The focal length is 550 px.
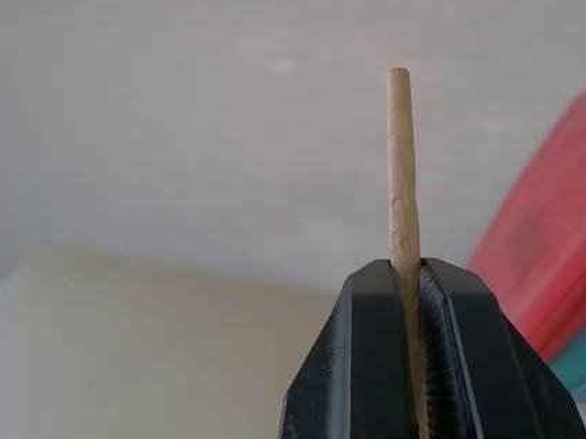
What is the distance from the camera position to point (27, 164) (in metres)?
0.845

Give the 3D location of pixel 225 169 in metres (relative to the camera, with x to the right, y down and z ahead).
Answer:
(-0.090, -0.068, 0.774)

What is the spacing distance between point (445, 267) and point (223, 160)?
0.702 metres

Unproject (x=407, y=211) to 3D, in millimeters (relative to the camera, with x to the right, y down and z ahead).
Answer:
(22, -2, 105)

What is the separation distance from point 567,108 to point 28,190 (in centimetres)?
73.8

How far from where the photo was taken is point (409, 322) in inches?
3.44

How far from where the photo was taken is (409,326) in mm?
87

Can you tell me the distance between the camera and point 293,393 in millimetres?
67

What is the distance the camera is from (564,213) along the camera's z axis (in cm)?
35.3

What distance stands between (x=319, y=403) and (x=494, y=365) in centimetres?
2.1

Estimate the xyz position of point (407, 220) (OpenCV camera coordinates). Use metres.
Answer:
(0.022, 0.000, 0.103)

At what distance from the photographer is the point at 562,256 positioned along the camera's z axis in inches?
13.19

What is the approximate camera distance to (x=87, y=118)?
0.819 metres

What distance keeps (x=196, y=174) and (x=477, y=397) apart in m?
0.750

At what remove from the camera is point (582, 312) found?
0.323 m

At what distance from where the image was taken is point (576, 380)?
33.6 cm
